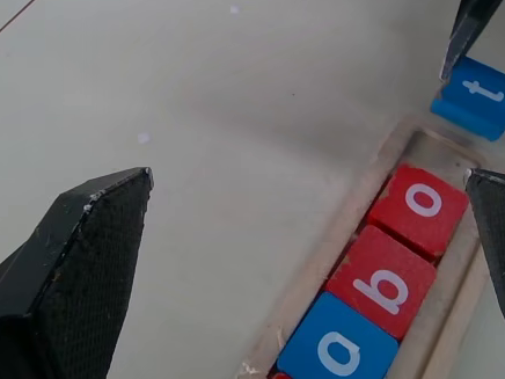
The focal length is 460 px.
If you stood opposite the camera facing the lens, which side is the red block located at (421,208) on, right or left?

left

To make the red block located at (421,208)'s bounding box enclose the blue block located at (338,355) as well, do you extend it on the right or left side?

left

